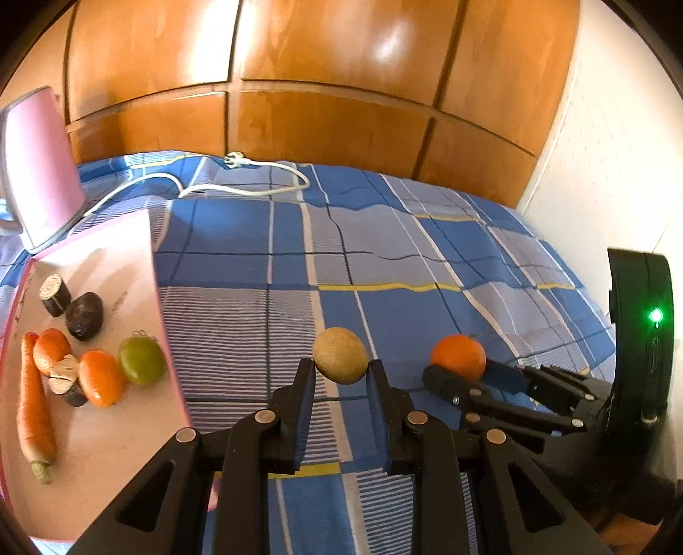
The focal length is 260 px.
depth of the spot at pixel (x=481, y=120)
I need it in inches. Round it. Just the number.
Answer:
17
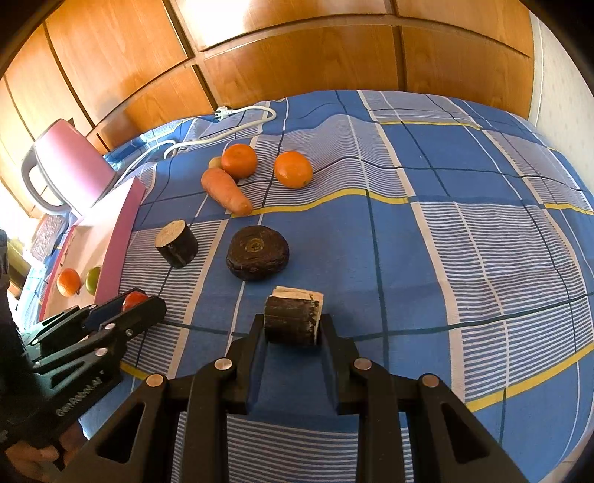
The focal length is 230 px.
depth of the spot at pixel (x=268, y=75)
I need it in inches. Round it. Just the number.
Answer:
13
